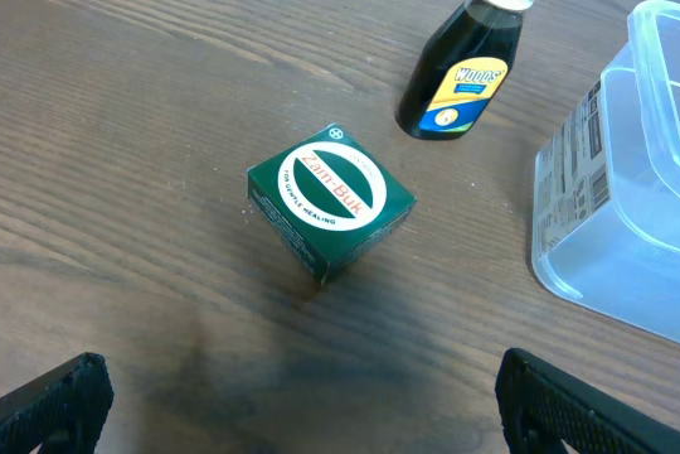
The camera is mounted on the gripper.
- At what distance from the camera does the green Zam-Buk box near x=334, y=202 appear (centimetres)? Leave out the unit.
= 20.4
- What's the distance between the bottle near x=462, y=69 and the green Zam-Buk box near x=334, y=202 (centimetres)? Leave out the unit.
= 10.7
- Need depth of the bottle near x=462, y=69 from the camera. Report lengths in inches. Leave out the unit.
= 8.9
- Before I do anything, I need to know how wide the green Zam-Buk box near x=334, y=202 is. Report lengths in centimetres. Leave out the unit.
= 6.5
